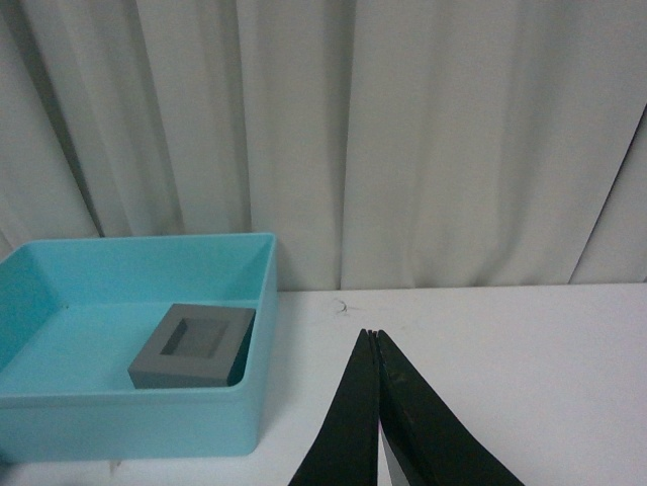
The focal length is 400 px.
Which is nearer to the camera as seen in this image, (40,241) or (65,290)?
(40,241)

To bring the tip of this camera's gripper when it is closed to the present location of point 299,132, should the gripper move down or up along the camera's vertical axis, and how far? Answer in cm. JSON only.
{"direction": "up", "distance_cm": 14.7}

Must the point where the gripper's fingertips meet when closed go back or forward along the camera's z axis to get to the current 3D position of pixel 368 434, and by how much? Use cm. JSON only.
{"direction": "back", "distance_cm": 3.4}

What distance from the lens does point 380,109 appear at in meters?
0.407

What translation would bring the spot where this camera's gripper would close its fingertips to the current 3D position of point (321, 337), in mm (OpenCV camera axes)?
(-10, 86, 385)

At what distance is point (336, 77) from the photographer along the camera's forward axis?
0.411 m

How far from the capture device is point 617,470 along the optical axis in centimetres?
34.4

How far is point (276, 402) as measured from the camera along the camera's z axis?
1.346 feet

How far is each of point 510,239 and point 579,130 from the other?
0.150 meters

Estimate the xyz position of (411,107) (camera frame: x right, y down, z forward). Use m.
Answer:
(0.089, -0.142, 0.407)

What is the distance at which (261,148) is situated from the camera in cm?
43.4

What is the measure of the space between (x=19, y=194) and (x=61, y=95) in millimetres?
132

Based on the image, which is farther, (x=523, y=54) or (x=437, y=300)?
(x=437, y=300)

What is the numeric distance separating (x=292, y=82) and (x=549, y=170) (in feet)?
0.985

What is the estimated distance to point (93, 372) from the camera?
447 millimetres

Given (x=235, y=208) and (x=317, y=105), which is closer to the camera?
(x=317, y=105)

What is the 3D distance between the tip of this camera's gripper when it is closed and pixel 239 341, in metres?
0.291

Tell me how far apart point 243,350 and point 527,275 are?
399mm

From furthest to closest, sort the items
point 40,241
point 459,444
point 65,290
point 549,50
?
1. point 65,290
2. point 40,241
3. point 549,50
4. point 459,444

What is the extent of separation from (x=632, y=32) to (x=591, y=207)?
0.187 metres

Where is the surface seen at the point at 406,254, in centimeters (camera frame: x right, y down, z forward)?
(10.8, 0.9, 52.4)

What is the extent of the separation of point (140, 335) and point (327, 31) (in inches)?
15.99

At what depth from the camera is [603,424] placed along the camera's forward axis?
380 millimetres

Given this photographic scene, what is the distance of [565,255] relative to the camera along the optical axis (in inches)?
20.56

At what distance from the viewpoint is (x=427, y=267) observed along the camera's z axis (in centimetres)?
54.6

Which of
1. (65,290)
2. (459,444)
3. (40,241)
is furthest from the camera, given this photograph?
(65,290)

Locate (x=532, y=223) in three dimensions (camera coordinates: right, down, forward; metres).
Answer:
(0.257, -0.030, 0.493)
